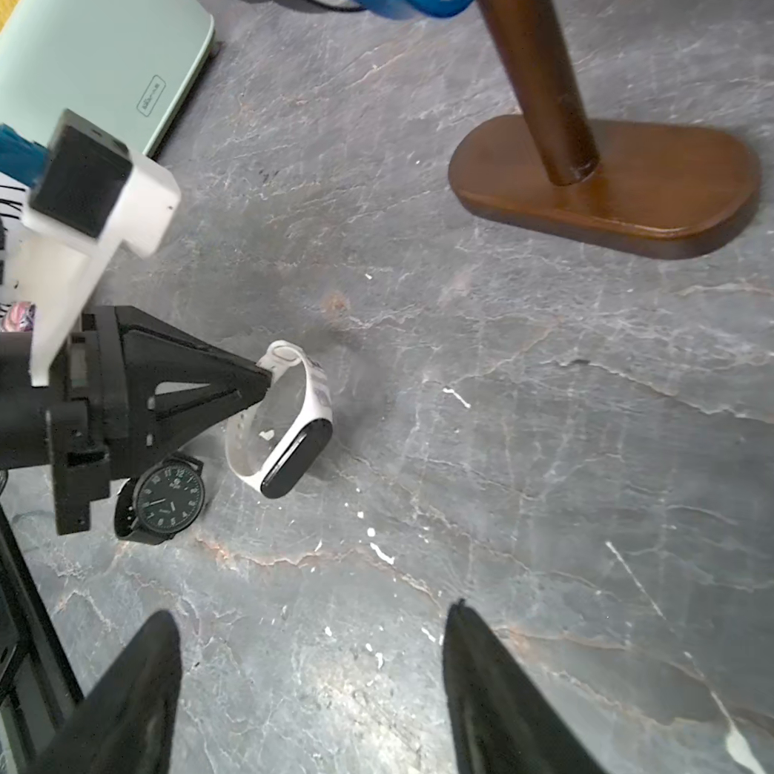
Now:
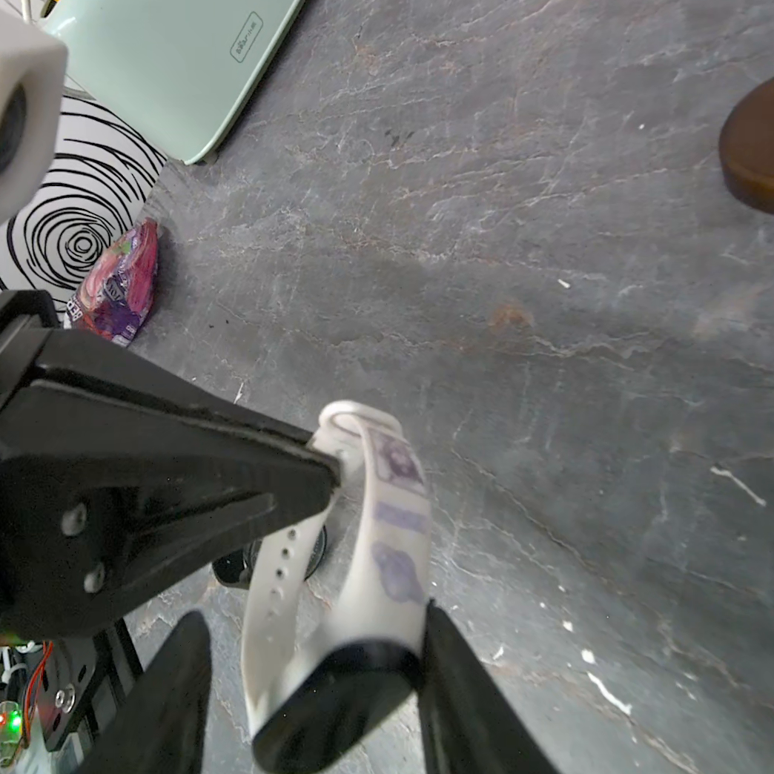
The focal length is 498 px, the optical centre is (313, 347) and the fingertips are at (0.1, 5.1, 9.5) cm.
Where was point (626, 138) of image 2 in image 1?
[409, 170]
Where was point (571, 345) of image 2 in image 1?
[370, 319]
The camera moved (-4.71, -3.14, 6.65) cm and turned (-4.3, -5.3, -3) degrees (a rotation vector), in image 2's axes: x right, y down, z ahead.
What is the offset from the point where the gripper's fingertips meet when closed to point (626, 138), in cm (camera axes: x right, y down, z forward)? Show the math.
Match in image 1: (409, 170)
Lens distortion: small
Corrected for the turn = (409, 170) rotated by (4.3, 5.3, 3) degrees = (472, 129)
Parallax in x = 472 − 626 = -154 px
Pixels from centre = 472 − 313 = 159 px
Depth = (focal length × move right − pixels from centre × move ahead) / parallax = (498 × (-4.71) − 159 × 6.65) / (-154) = (-2345.58 − 1057.35) / (-154) = -3402.93 / (-154) = 22.1 cm
Right of the camera ≈ 14.0 cm
Down from the camera ≈ -8.7 cm
Offset = (right, down, depth) − fingertips = (14.0, -8.7, 22.1) − (0.1, 5.1, 9.5) = (13.9, -13.8, 12.6) cm
Between the fingers? no
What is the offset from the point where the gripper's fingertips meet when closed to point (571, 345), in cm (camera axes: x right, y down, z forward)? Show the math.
Match in image 1: (370, 319)
Lens distortion: small
Corrected for the turn = (370, 319) rotated by (4.3, 5.3, 3) degrees = (420, 285)
Parallax in x = 420 − 571 = -151 px
Pixels from centre = 420 − 313 = 107 px
Depth = (focal length × move right − pixels from centre × move ahead) / parallax = (498 × (-4.71) − 107 × 6.65) / (-151) = (-2345.58 − 711.55) / (-151) = -3057.13 / (-151) = 20.2 cm
Right of the camera = (x − centre x) × depth / focal length = (571 − 313) × 20.2 / 498 = 10.5 cm
Down from the camera = (y − centre y) × depth / focal length = (345 − 347) × 20.2 / 498 = -0.1 cm
Offset = (right, down, depth) − fingertips = (10.5, -0.1, 20.2) − (0.1, 5.1, 9.5) = (10.4, -5.2, 10.7) cm
Between the fingers? no
